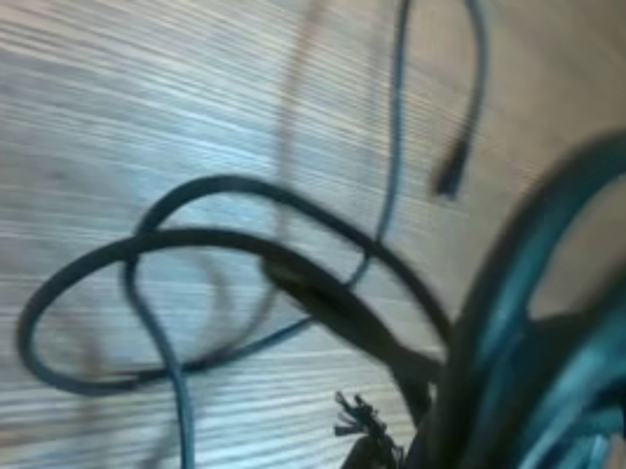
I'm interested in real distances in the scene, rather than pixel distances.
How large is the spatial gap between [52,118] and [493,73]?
11.61 inches

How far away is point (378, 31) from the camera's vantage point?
402 millimetres

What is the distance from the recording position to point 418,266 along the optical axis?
1.590 feet

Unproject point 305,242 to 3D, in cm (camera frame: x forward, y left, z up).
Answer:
(40.9, 0.2, -0.4)

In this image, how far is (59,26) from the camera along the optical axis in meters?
0.289

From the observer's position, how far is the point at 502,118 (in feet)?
1.673

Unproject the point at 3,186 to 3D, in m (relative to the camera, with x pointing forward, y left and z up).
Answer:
(0.291, 0.109, 0.018)

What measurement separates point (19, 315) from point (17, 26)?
0.351ft

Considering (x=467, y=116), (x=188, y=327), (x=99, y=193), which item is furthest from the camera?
(x=467, y=116)

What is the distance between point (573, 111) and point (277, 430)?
0.339 metres

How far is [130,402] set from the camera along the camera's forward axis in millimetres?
356

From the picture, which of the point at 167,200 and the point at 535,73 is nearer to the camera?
the point at 167,200

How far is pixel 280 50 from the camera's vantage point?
0.361 m

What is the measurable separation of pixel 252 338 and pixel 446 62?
0.199m

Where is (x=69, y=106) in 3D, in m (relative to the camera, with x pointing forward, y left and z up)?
(0.300, 0.089, 0.048)

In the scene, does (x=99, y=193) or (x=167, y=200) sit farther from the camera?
(x=167, y=200)

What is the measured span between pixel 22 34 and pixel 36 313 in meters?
0.106

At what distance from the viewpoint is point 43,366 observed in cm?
32.2

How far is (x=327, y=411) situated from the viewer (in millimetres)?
457

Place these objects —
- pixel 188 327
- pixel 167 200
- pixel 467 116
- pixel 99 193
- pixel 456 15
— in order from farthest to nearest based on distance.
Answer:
pixel 467 116
pixel 456 15
pixel 188 327
pixel 167 200
pixel 99 193

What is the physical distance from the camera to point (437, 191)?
1.570ft

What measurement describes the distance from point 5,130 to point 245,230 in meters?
0.122

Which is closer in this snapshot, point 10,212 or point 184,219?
point 10,212
